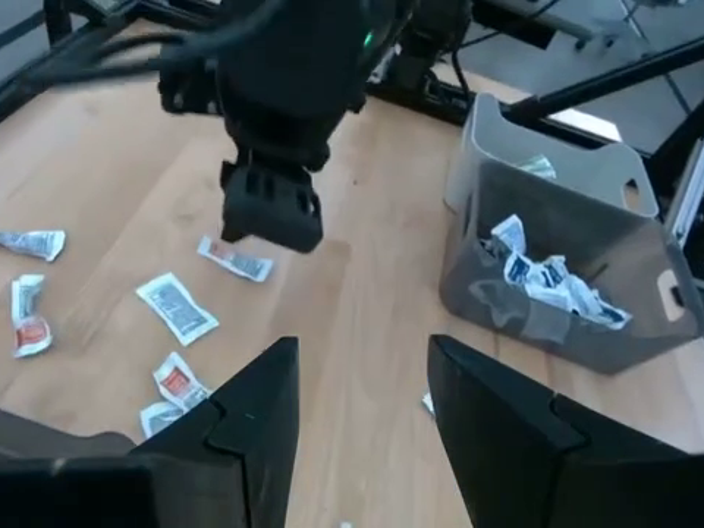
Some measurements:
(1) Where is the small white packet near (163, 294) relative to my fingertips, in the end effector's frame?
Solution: 5.0 inches left, then 3.4 inches down, then 9.2 inches forward.
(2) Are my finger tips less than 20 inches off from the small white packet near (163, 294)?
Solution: Yes.
